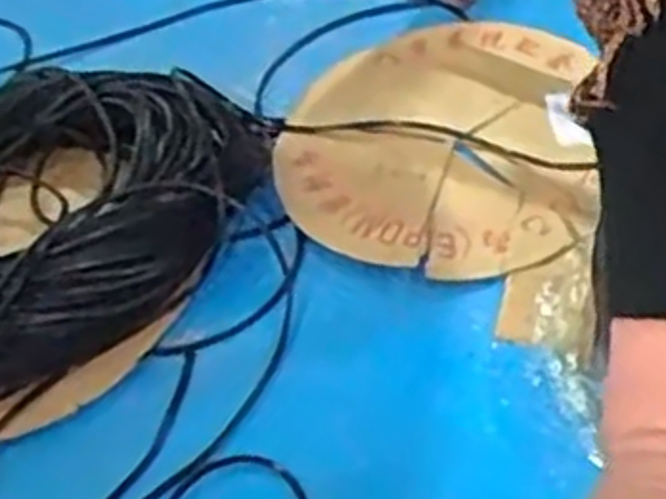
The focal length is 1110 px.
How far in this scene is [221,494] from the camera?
1122 mm

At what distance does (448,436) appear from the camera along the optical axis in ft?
3.70

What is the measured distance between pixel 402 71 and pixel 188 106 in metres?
0.30

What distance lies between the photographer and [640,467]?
11.21 inches

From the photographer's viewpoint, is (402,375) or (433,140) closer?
(402,375)

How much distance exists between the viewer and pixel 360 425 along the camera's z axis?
1.15 metres

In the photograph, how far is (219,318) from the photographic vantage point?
1275mm

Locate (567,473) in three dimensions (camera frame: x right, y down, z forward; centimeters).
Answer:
(23.1, 22.0, 108.7)

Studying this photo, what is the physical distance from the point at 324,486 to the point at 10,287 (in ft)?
1.32

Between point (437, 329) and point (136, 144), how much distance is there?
444 millimetres

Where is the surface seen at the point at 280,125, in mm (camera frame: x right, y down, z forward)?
(-67, -164, 1471)

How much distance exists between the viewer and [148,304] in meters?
1.27

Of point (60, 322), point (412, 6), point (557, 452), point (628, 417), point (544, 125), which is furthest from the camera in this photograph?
point (412, 6)

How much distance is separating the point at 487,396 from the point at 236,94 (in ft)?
2.00

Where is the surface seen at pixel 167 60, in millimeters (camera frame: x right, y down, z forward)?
(-233, -271, 1611)

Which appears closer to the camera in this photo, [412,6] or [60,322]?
[60,322]

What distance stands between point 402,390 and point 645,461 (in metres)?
0.89

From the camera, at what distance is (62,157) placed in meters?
1.46

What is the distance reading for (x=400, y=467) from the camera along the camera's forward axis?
111.6 centimetres

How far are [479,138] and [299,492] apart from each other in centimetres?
52.0

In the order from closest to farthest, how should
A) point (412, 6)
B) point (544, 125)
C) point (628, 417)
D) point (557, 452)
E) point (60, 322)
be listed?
point (628, 417)
point (557, 452)
point (60, 322)
point (544, 125)
point (412, 6)

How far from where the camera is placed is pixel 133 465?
46.13 inches

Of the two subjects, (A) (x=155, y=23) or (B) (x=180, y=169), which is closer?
(B) (x=180, y=169)
